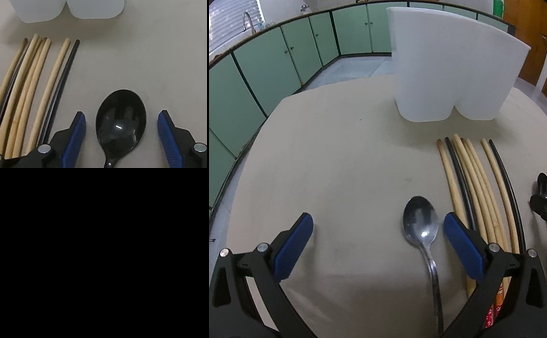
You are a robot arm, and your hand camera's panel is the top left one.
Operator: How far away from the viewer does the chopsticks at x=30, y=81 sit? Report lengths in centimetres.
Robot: 15.7 cm.
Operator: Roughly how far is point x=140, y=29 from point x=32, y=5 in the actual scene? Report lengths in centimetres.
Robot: 12.7 cm.
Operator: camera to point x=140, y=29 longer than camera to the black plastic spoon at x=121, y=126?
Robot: Yes.
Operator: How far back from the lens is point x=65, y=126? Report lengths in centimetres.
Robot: 13.3 cm.
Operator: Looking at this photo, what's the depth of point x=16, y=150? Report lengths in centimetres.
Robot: 12.2 cm.
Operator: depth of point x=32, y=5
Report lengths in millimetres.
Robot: 174 mm.
